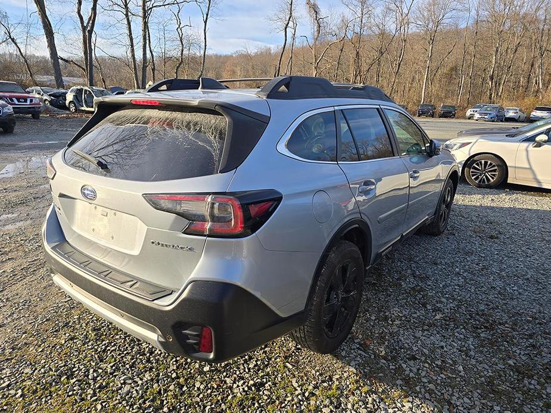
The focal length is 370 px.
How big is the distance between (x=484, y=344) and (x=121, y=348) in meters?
2.64

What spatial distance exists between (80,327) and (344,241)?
2056 mm

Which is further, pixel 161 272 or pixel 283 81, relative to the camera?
pixel 283 81

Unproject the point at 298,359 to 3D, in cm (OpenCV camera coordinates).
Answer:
(16, 105, 254)

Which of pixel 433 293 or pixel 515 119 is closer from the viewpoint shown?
pixel 433 293

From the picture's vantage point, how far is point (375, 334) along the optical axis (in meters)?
2.84

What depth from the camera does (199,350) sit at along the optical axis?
6.15 ft

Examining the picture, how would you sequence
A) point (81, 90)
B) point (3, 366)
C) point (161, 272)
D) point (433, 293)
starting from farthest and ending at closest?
1. point (81, 90)
2. point (433, 293)
3. point (3, 366)
4. point (161, 272)

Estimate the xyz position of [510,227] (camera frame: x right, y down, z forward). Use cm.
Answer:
(342, 31, 537)

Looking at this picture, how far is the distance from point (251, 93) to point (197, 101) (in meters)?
0.61

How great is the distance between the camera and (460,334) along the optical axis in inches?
113

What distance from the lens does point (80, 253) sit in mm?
2291

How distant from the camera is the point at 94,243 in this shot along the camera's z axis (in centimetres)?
220

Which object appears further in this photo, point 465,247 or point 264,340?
point 465,247

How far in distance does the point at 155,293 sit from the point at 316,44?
50.2 meters

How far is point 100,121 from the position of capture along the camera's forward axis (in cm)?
266

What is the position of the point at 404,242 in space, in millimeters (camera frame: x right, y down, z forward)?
(1643, 458, 4699)

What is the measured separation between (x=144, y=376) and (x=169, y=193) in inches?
50.6

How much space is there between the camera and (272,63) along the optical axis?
241 ft

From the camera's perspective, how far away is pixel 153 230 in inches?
73.5

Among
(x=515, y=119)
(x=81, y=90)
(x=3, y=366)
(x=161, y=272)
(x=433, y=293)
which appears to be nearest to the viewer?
(x=161, y=272)

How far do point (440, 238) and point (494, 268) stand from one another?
92cm

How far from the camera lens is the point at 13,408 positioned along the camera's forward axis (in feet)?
6.80
